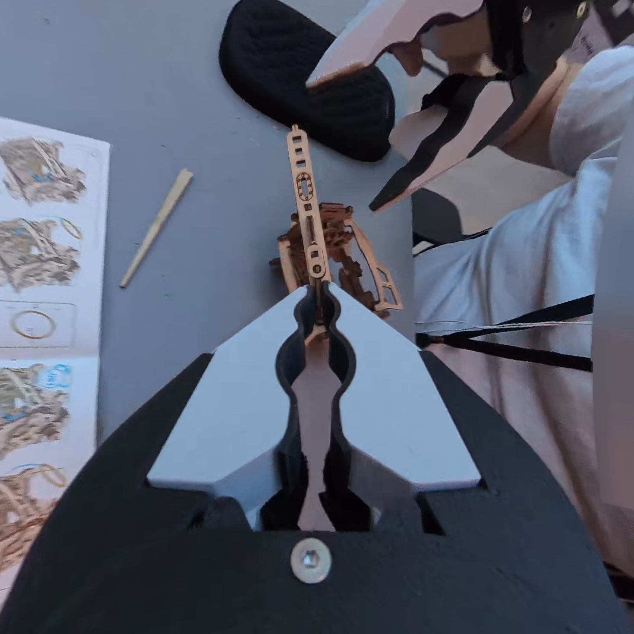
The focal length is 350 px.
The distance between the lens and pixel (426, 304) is 41 centimeters.
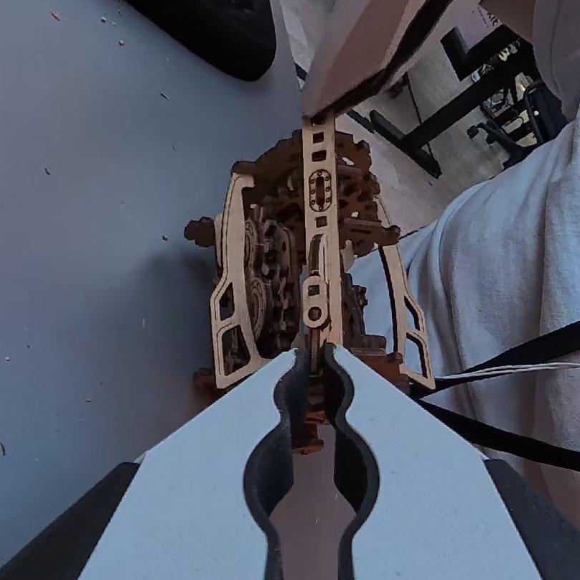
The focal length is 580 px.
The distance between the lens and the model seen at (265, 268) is 18 centimeters.
